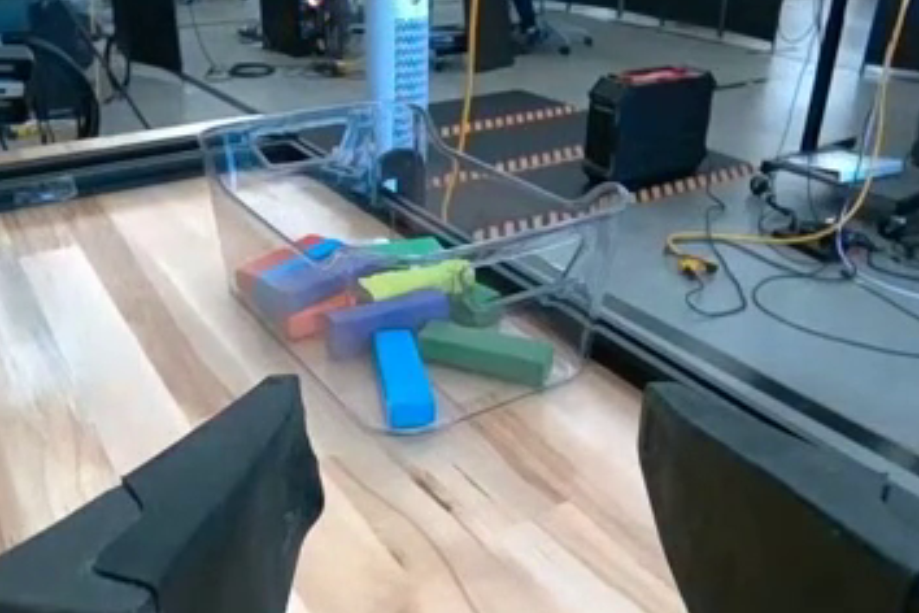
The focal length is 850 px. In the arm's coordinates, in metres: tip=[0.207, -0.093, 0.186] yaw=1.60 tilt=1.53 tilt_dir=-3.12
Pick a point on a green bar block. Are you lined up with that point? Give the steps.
Green bar block: pixel (494, 354)
Going straight down, the gripper lands: below the picture
Gap right in the picture ≈ 0.044 m
Gap up in the picture ≈ 0.330 m
Picture right, in the arm's axes = (cos(yaw), sin(yaw)) = (cos(1.60), sin(1.60)) = (-0.029, 1.000)
Picture up, in the arm's axes = (-sin(yaw), cos(yaw)) = (-1.000, -0.029)
Move = gap right * picture right + gap up * picture up = 0.044 * (-0.029, 1.000) + 0.330 * (-1.000, -0.029) = (-0.331, 0.034) m
Goal = tip + move = (0.207, -0.093) + (-0.331, 0.034) = (-0.124, -0.059) m
Length of the move = sqrt((-0.331)^2 + 0.034^2) = 0.333 m
Lined up (within 0.02 m)? 0.333 >= 0.02, so no
